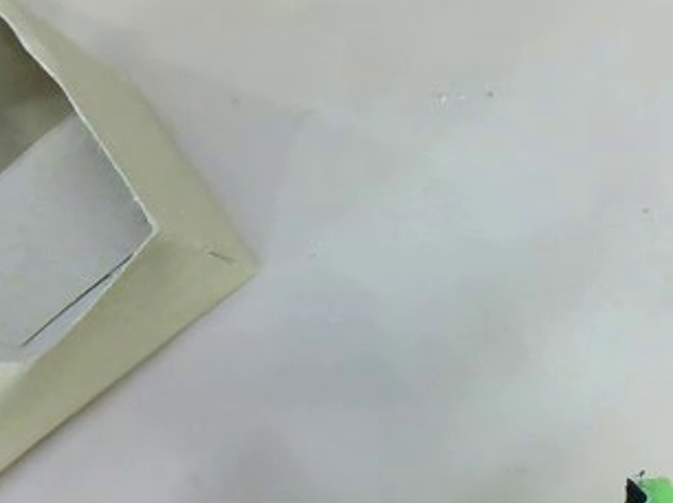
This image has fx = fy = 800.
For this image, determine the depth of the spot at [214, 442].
About 240 mm.

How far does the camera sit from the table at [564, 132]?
About 239 mm.

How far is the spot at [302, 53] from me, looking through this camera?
About 255 mm.

